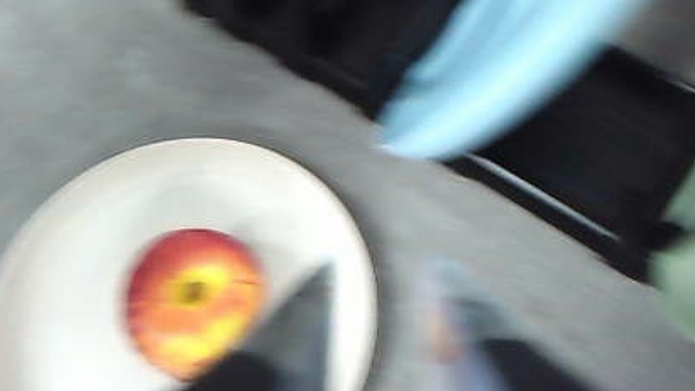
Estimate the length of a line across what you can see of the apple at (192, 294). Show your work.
Actual size ≈ 6.6 cm
Opposite edges: (139, 348), (243, 244)
Size in pixels = √((243 - 139)² + (348 - 244)²) = 147 px
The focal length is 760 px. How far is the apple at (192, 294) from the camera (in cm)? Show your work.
Depth = focal length · actual size / size in pixels = 760 · 6.6 / 147 = 34.1 cm
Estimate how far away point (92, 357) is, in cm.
40.4
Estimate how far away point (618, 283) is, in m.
0.410
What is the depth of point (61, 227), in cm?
41.8
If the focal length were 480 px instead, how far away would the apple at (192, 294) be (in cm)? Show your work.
Depth = focal length · actual size / size in pixels = 480 · 6.6 / 147 = 21.6 cm
